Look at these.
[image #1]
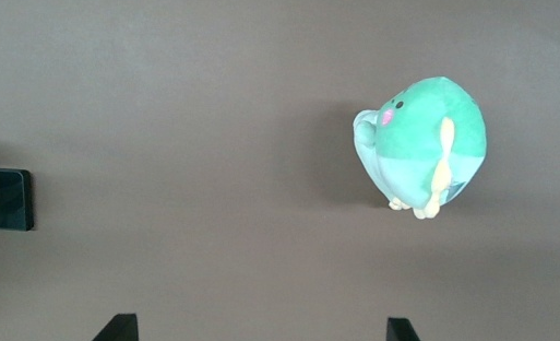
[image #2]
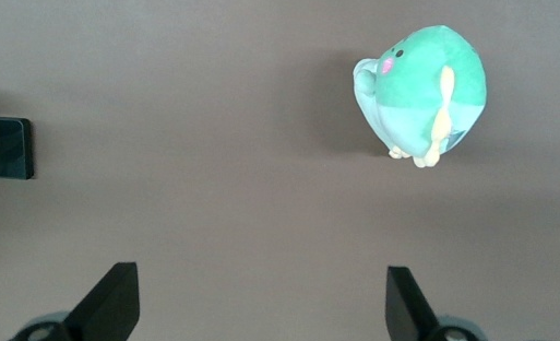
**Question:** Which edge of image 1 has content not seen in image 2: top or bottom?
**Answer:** Top.

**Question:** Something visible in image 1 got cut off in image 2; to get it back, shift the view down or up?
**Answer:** Up.

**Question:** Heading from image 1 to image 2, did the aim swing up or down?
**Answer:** Down.

